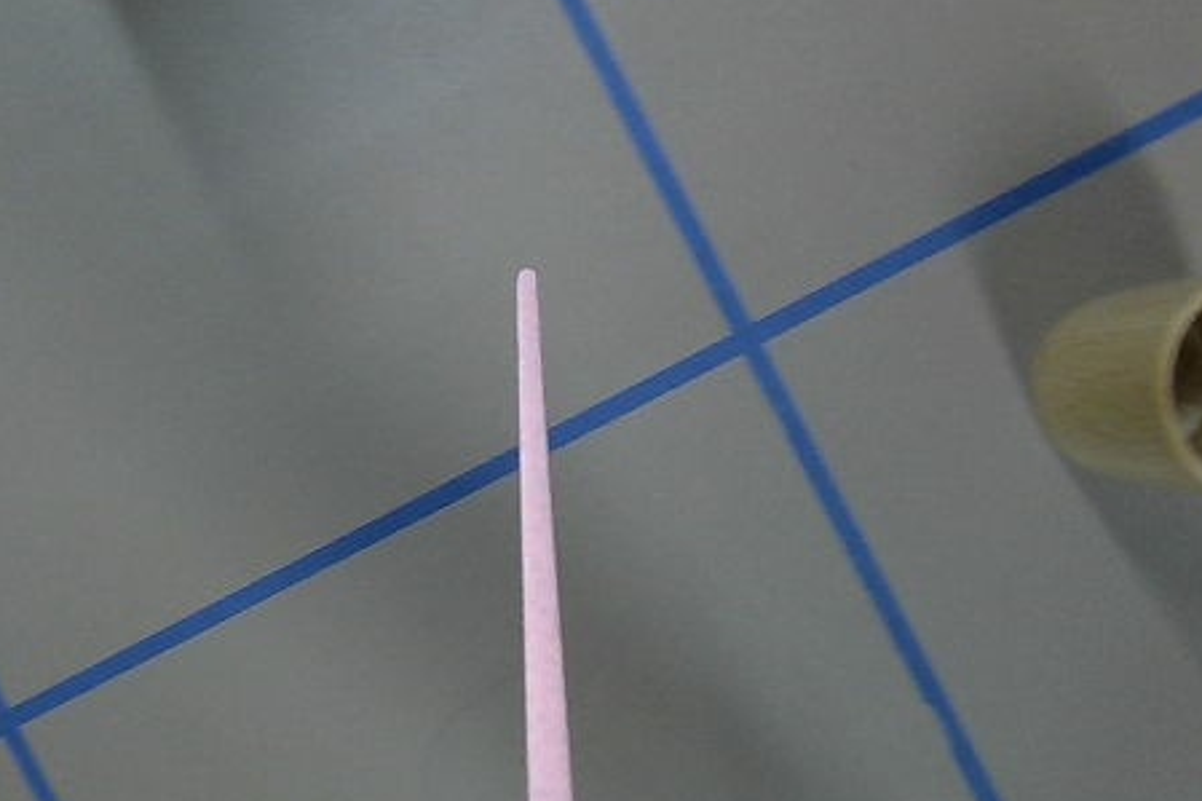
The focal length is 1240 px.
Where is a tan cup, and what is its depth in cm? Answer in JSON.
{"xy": [1152, 397], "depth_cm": 42.9}
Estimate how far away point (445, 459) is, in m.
0.570
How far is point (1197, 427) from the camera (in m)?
0.532
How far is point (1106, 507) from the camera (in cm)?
54.0
